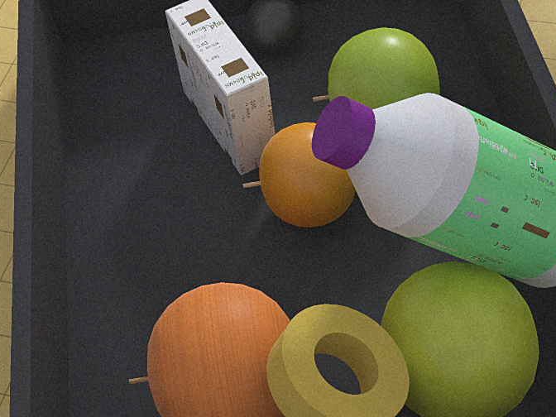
Operator: the camera and the box located at (222, 82) more than 0.9 meters apart?
Robot: Nope.
Operator: For the log: distance between the bottle located at (467, 185) and the box located at (222, 82)? Answer in metres. Leave out the unit.
Robot: 0.182
Operator: Guess how far the bottle located at (467, 185) is from the lens. Answer in metres. Leave out the unit.
Robot: 0.418
Operator: the depth at the spot at (445, 163)? Answer in metres. Leave out the unit.
Robot: 0.412
Operator: Nearer to camera: the spot at (524, 347), or the spot at (236, 241)?
Robot: spot at (524, 347)
